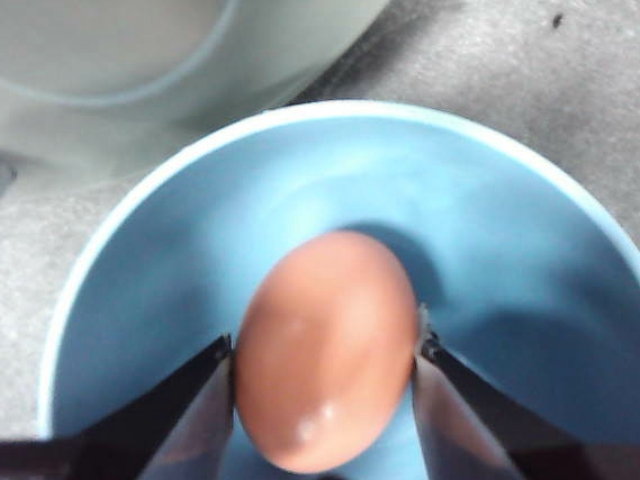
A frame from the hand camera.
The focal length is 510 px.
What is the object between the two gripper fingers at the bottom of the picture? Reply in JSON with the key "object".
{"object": "brown egg"}
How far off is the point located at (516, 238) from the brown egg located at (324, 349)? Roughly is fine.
About 5 centimetres
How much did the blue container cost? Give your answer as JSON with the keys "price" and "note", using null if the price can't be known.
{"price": null, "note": "The photo doesn't show what it cost, so I can't tell."}
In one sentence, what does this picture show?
A gripper's two fingers are on either side of a brown egg in a blue bowl, which sits on a grey surface beside a pale, rounded object.
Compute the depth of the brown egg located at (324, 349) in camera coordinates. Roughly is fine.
About 11 centimetres
